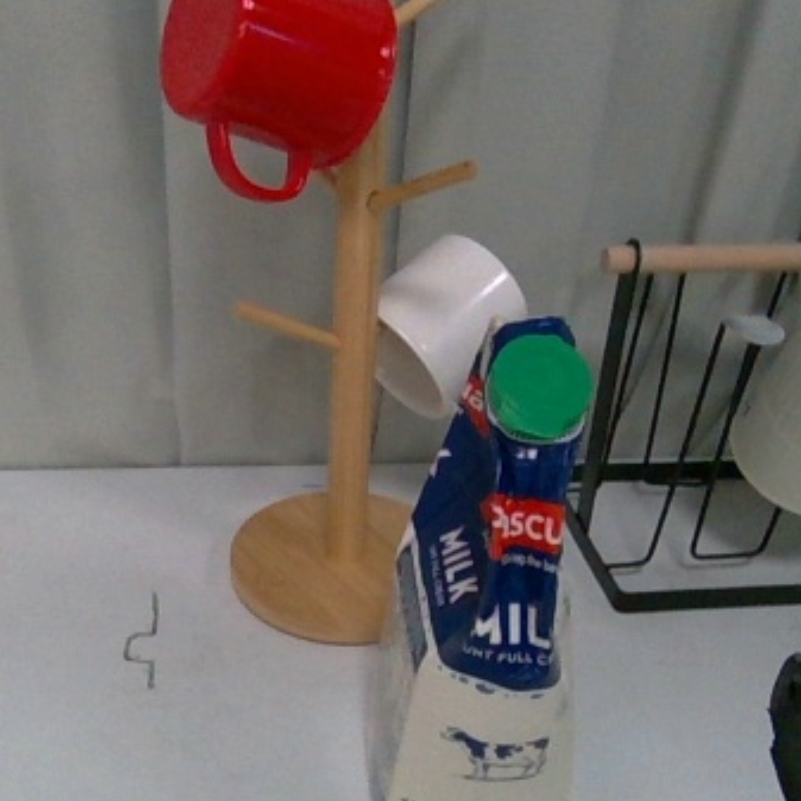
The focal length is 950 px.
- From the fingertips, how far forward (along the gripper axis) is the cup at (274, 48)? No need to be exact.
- Approx. 29 centimeters.
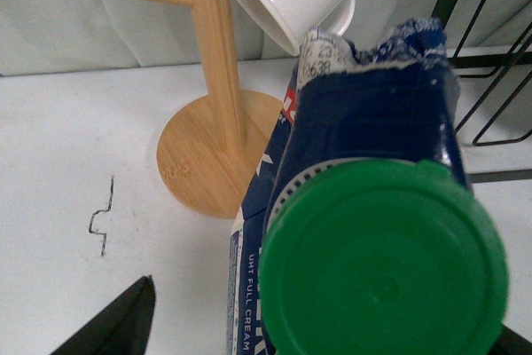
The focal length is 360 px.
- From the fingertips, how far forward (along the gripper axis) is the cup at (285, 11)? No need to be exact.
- Approx. 12 centimeters.
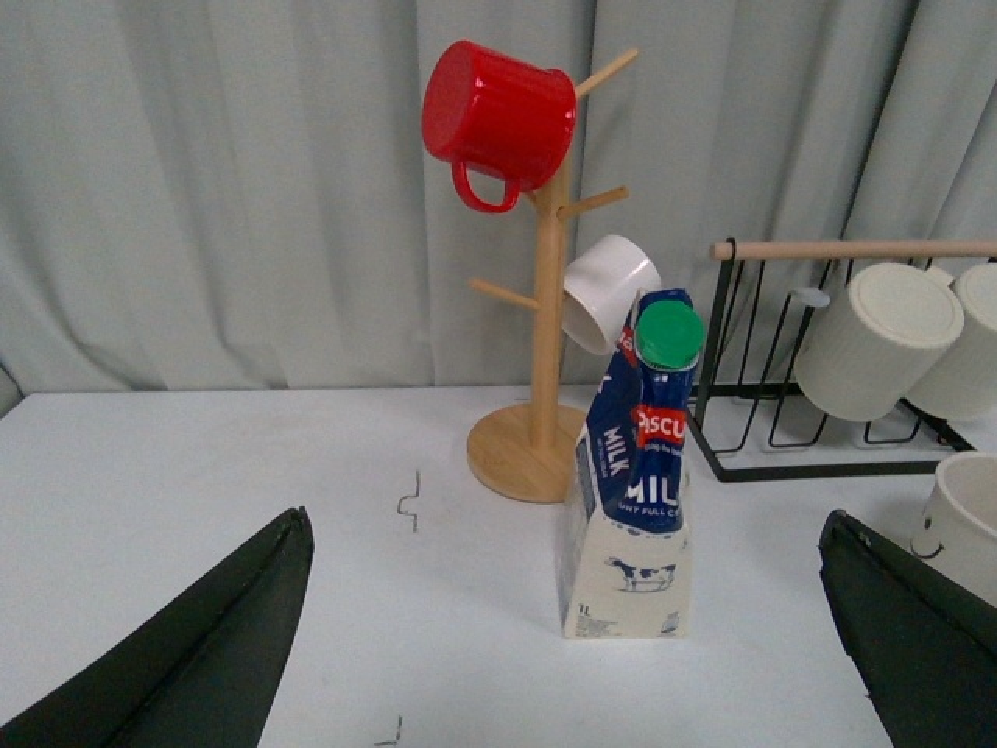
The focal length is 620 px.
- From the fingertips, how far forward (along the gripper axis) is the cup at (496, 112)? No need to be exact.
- Approx. 29 centimeters.
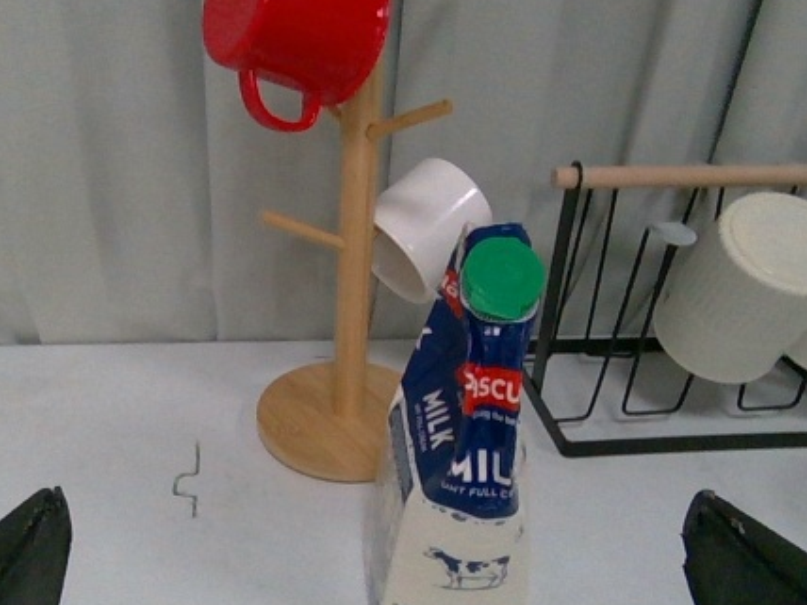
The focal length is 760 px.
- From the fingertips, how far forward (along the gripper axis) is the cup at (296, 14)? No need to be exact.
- Approx. 29 centimeters.
